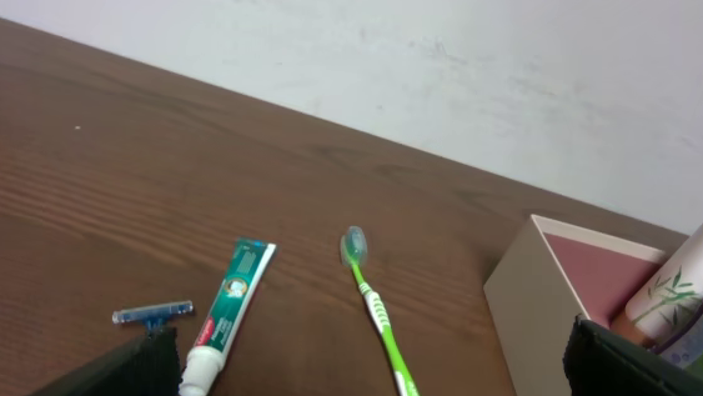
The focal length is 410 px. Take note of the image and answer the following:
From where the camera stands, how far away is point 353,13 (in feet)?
1.753

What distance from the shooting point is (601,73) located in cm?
54.0

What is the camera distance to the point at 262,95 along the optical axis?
0.609 m

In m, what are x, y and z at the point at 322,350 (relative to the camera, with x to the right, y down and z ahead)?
(-0.020, 0.107, 0.284)

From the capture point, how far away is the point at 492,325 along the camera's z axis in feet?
1.151

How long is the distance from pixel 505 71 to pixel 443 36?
0.325ft

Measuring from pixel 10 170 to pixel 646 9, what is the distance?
2.325 feet

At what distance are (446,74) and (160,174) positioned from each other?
38.9 cm

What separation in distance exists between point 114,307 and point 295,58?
415mm

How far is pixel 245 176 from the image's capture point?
0.435 metres

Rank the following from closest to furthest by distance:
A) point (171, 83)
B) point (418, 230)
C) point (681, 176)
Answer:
1. point (418, 230)
2. point (171, 83)
3. point (681, 176)

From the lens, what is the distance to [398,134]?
620 mm

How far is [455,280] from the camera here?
0.389 metres

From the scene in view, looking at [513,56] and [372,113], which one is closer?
[513,56]

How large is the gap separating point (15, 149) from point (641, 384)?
0.469 meters

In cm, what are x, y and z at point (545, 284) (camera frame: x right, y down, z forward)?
(14.3, 6.4, 29.4)

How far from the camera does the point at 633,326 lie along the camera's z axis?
0.364m

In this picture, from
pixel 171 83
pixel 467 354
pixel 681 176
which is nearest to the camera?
pixel 467 354

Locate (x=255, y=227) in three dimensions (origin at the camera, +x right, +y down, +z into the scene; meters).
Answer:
(-0.087, 0.027, 0.372)

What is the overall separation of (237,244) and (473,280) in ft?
0.746

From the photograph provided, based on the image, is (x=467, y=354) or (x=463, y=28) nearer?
(x=467, y=354)

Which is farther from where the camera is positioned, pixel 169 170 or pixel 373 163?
pixel 373 163

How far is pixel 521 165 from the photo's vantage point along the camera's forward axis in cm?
62.6
